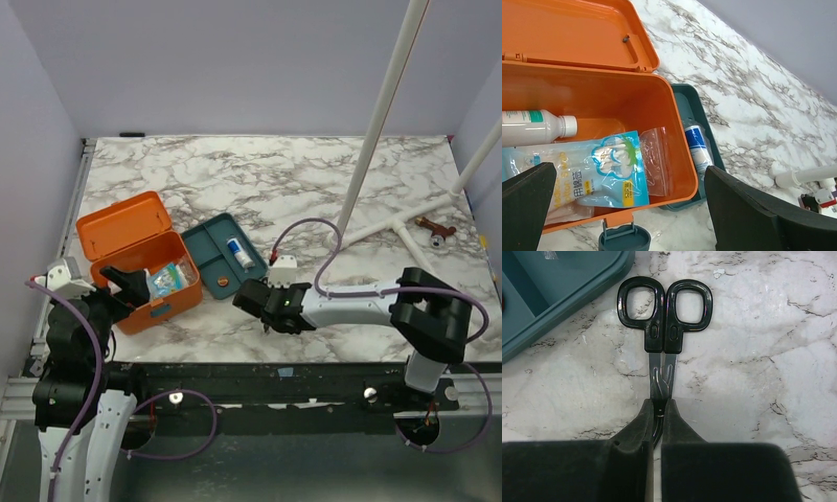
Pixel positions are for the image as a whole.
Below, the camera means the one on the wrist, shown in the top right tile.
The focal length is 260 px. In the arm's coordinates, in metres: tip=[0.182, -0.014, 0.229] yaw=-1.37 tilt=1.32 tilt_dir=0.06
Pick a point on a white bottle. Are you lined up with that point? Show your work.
White bottle: pixel (524, 127)
Spot straight below the gripper: (555, 211)
Offset right in the picture ~ -0.050 m
Offset up in the picture ~ 0.090 m
Picture right, in the arm's axes = (cos(yaw), sin(yaw)) = (cos(-1.37), sin(-1.37)) = (0.199, -0.980)
Picture up, in the arm's axes = (-sin(yaw), cos(yaw)) = (0.980, 0.199)
Move = offset right * picture right + offset up * picture up = -0.050 * (0.199, -0.980) + 0.090 * (0.980, 0.199) = (0.078, 0.067) m
New position = tip + move = (0.182, -0.014) + (0.078, 0.067) = (0.260, 0.053) m
Length of the move = sqrt(0.078**2 + 0.067**2) = 0.103 m
Lined up (within 0.02 m)? 0.103 >= 0.02, so no
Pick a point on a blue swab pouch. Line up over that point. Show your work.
Blue swab pouch: pixel (590, 176)
Spot straight below the gripper: (555, 211)
Offset right in the picture ~ 0.029 m
Offset up in the picture ~ 0.039 m
Picture right, in the arm's axes = (cos(yaw), sin(yaw)) = (cos(-1.37), sin(-1.37)) = (0.199, -0.980)
Picture up, in the arm's axes = (-sin(yaw), cos(yaw)) = (0.980, 0.199)
Move = offset right * picture right + offset up * picture up = 0.029 * (0.199, -0.980) + 0.039 * (0.980, 0.199) = (0.044, -0.021) m
New position = tip + move = (0.182, -0.014) + (0.044, -0.021) = (0.226, -0.035) m
Length of the move = sqrt(0.044**2 + (-0.021)**2) = 0.049 m
Lined up already (within 0.02 m)? 0.049 >= 0.02, so no
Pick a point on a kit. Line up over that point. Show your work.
Kit: pixel (678, 143)
Spot straight below the gripper: (555, 211)
Offset right in the picture ~ 0.121 m
Offset up in the picture ~ 0.082 m
Picture right, in the arm's axes = (cos(yaw), sin(yaw)) = (cos(-1.37), sin(-1.37)) = (0.199, -0.980)
Picture up, in the arm's axes = (-sin(yaw), cos(yaw)) = (0.980, 0.199)
Move = offset right * picture right + offset up * picture up = 0.121 * (0.199, -0.980) + 0.082 * (0.980, 0.199) = (0.104, -0.102) m
New position = tip + move = (0.182, -0.014) + (0.104, -0.102) = (0.286, -0.116) m
Length of the move = sqrt(0.104**2 + (-0.102)**2) = 0.146 m
Lined up already (within 0.02 m)? 0.146 >= 0.02, so no
